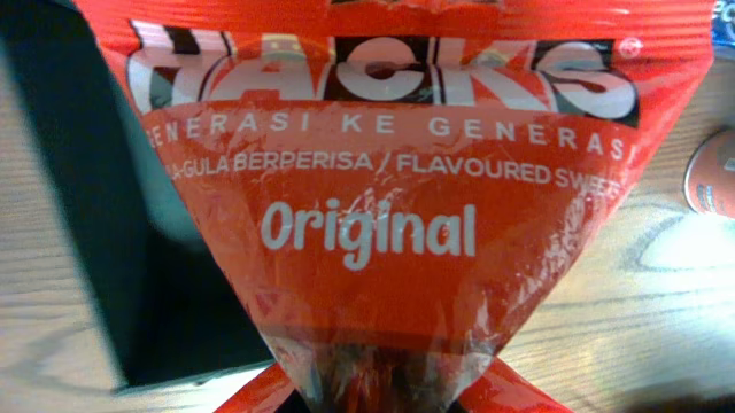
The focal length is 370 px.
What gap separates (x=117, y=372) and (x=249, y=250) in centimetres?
16.1

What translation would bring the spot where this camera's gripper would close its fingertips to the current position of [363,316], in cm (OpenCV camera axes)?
(0.0, -1.6, -3.6)

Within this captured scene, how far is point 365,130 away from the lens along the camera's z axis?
7.4cm

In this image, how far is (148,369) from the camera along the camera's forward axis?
18.2 cm

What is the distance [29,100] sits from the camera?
5.50 inches

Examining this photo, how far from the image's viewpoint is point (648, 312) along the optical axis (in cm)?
31.3

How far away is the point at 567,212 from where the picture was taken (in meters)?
0.07

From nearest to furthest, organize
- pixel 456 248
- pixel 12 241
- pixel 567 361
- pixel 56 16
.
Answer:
pixel 456 248 < pixel 56 16 < pixel 12 241 < pixel 567 361

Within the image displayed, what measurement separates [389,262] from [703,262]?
36.9cm

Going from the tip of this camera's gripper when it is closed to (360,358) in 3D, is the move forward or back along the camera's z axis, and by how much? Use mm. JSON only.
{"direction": "back", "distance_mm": 39}

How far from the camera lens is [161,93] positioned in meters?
0.08

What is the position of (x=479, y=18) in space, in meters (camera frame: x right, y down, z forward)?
(0.024, -0.041, 0.081)

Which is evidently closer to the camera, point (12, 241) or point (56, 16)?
point (56, 16)

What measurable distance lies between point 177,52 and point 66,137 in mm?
117

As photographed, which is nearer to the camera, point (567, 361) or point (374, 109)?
point (374, 109)

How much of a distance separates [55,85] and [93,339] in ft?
0.57

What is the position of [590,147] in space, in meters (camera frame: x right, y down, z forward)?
(0.042, -0.011, 0.071)

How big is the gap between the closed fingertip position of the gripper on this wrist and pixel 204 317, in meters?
0.17

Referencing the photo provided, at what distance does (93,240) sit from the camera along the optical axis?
16.6 centimetres

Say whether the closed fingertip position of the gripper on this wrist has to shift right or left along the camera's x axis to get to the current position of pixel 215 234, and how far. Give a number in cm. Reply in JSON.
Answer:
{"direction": "left", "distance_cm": 2.7}

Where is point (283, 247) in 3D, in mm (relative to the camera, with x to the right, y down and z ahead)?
(-15, 7, 64)

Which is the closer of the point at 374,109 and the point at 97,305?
the point at 374,109

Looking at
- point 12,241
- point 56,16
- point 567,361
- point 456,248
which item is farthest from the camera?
point 567,361

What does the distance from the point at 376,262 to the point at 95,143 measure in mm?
182

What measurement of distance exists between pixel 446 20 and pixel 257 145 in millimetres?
50

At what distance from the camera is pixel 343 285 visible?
0.06m

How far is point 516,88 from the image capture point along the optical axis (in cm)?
7.7
